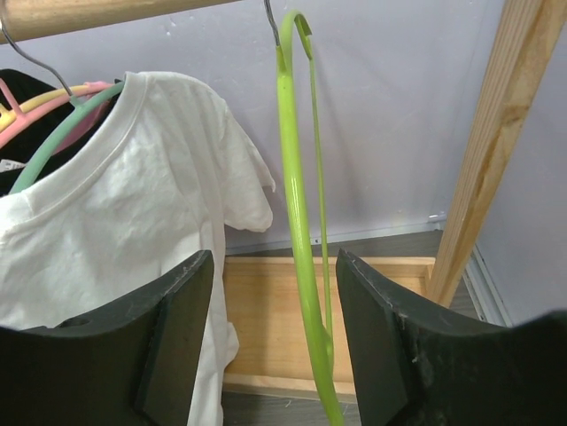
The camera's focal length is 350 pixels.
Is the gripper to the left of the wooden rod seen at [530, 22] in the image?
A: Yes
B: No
A
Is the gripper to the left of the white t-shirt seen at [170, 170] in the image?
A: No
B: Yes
A
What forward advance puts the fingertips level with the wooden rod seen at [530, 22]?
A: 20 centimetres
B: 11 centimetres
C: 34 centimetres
B
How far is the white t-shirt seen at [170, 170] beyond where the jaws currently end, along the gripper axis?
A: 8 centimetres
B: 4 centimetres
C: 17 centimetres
C
